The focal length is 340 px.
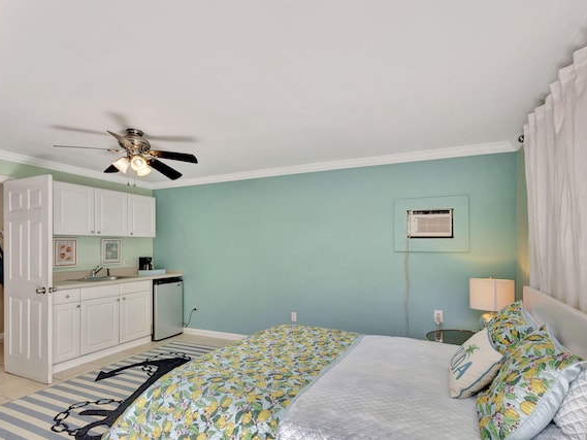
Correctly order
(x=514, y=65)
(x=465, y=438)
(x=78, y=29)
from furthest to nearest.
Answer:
(x=514, y=65)
(x=78, y=29)
(x=465, y=438)

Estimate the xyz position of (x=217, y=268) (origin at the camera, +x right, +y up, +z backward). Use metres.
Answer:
(-1.13, -0.72, -5.05)

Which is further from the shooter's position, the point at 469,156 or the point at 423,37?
the point at 469,156

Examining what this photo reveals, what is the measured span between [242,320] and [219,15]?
4.05 m

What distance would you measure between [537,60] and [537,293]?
1454 millimetres

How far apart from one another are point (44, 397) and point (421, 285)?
383 cm

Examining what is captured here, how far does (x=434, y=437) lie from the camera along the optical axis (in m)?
1.34

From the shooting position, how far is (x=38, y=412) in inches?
110

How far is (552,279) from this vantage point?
213cm

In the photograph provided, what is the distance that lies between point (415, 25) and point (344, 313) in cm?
330

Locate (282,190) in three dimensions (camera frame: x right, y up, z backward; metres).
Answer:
(-0.15, 0.41, -4.62)

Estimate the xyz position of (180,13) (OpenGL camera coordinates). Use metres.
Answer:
(-0.50, 0.91, -1.51)

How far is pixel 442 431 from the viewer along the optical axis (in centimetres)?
138

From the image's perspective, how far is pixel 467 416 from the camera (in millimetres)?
1486

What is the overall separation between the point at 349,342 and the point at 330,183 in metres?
2.18

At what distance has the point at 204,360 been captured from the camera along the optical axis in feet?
7.27

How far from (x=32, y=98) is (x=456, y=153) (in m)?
3.77

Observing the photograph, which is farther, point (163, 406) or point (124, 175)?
point (124, 175)

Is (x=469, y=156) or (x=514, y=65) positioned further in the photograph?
(x=469, y=156)

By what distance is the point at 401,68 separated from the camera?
1982 mm

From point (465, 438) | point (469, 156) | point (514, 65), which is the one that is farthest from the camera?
point (469, 156)

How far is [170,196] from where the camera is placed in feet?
18.0

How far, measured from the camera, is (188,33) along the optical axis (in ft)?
5.41
